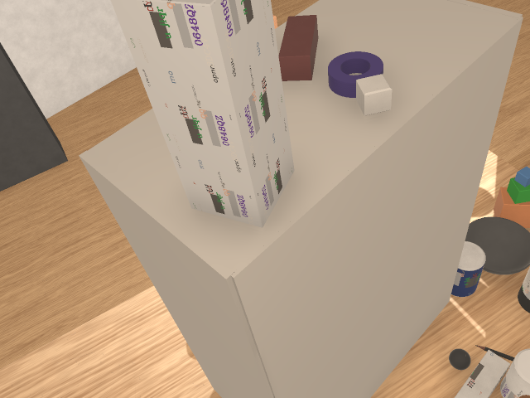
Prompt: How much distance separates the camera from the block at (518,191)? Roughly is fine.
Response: Somewhere near 107 centimetres.

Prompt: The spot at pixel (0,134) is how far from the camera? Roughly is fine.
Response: 255 centimetres.

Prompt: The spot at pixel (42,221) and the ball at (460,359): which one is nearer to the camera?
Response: The ball at (460,359), I think.

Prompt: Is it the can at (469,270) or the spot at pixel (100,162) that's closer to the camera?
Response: Going with the spot at pixel (100,162).

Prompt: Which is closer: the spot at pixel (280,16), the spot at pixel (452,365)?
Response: The nearer one is the spot at pixel (452,365).

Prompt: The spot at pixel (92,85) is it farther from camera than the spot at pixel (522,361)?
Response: yes

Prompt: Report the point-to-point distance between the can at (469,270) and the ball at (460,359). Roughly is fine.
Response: Looks like 17 centimetres.

